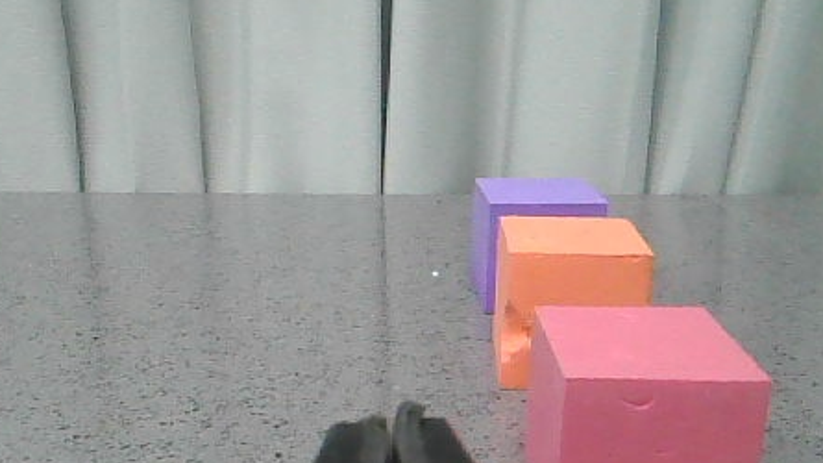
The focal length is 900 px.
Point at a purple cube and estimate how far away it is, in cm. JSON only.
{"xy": [500, 199], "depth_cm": 46.4}
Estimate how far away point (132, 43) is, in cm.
69.1
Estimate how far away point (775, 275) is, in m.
0.539
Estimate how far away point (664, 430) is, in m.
0.265
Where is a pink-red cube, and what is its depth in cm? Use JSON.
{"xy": [648, 412], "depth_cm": 26.3}
